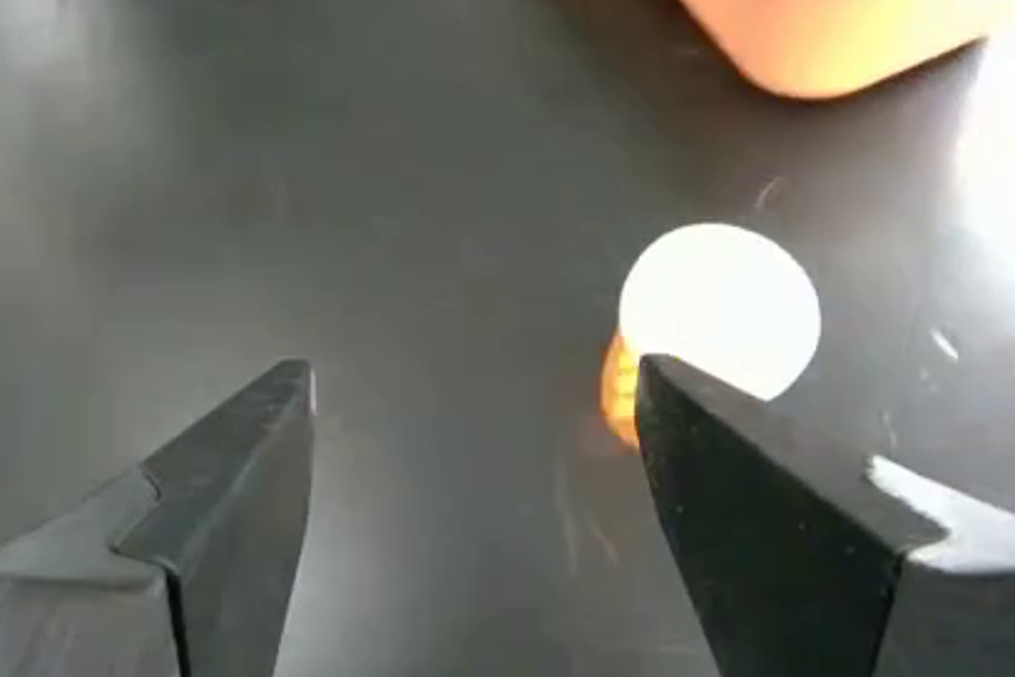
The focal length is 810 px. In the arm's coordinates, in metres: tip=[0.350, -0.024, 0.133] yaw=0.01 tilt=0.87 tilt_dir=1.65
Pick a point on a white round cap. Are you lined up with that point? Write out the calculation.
White round cap: at (715, 299)
Where the gripper would land if lowered vertically: (495, 559)
Error right in the picture ≈ 0.052 m
Error up in the picture ≈ 0.045 m
Picture right, in the arm's axes = (cos(yaw), sin(yaw)) = (cos(0.01), sin(0.01)) = (1.000, 0.010)
Picture up, in the arm's axes = (-sin(yaw), cos(yaw)) = (-0.010, 1.000)
Move = error right * picture right + error up * picture up = 0.052 * (1.000, 0.010) + 0.045 * (-0.010, 1.000) = (0.052, 0.046) m
New position = tip + move = (0.350, -0.024) + (0.052, 0.046) = (0.402, 0.022) m
Length of the move = sqrt(0.052^2 + 0.046^2) = 0.069 m
Lined up (within 0.02 m)? 0.069 >= 0.02, so no
